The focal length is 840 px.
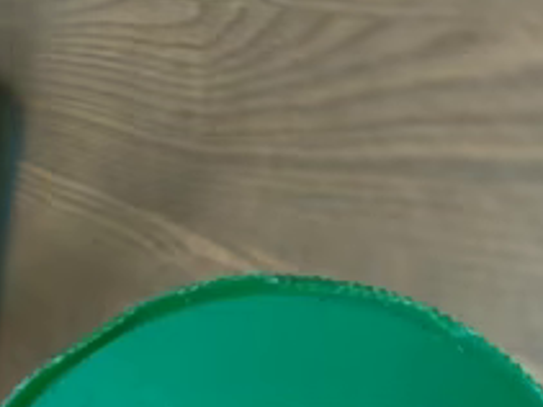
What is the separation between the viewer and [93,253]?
525mm

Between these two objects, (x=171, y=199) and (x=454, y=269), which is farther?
(x=171, y=199)

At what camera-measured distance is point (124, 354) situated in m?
0.080

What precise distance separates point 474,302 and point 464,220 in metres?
0.033

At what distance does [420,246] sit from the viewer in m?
0.345

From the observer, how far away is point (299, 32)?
1.339ft

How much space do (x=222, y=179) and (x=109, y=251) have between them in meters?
0.110

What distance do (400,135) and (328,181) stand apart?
0.147ft

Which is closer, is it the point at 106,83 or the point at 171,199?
the point at 171,199

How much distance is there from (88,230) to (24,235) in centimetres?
8.4

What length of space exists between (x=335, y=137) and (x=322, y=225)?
0.041 metres

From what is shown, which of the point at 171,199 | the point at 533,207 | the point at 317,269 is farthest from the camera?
the point at 171,199

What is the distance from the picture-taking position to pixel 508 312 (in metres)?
0.314

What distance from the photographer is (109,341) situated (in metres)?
0.080

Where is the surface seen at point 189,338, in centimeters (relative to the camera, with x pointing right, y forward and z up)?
(-0.8, 7.9, -1.3)

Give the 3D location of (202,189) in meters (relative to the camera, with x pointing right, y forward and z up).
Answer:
(-0.037, 0.451, 0.008)

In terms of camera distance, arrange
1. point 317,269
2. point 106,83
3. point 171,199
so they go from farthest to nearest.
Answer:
point 106,83, point 171,199, point 317,269

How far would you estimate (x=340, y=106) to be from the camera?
38.4 centimetres

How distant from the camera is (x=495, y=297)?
318 millimetres

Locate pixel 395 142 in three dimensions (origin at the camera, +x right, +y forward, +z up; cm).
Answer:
(5.4, 36.0, 2.6)

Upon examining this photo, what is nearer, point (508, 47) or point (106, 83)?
point (508, 47)

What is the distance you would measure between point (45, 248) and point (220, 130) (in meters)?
0.189

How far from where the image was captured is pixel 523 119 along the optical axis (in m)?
0.316
